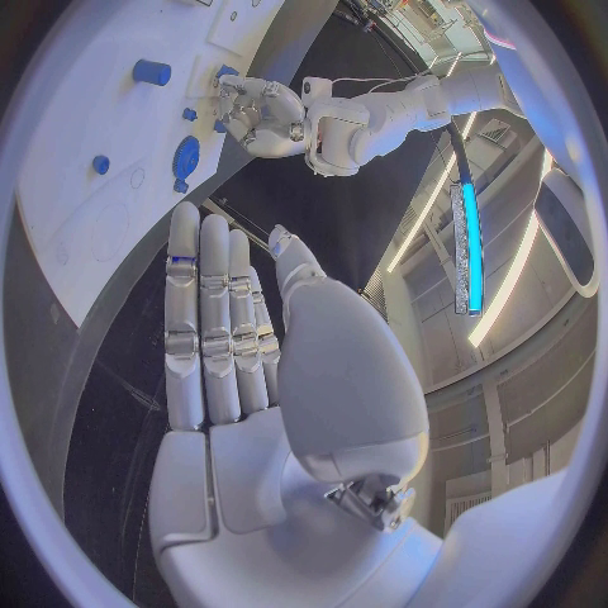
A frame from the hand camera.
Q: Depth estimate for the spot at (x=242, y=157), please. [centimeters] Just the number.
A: 50.2
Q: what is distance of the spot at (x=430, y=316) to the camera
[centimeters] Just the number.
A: 231.0
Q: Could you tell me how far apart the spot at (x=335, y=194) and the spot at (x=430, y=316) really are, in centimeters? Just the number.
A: 240.8
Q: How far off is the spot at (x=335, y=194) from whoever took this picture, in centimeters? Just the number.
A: 107.1
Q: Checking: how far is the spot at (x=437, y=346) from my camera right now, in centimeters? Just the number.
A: 209.1
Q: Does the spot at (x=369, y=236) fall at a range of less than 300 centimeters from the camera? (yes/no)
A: Yes
